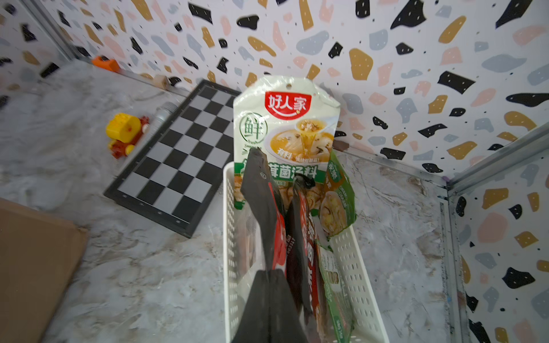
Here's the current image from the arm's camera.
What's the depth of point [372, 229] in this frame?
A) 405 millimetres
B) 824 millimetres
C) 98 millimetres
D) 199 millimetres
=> A) 405 millimetres
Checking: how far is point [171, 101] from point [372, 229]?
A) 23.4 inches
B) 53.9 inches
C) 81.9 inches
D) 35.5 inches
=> A) 23.4 inches
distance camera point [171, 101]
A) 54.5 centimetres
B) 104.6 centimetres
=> A) 54.5 centimetres
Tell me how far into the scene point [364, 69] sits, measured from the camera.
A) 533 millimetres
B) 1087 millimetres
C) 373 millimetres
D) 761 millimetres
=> C) 373 millimetres
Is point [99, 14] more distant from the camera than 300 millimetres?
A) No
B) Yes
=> B) Yes
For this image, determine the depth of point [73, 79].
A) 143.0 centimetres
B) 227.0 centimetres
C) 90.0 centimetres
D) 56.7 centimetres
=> D) 56.7 centimetres
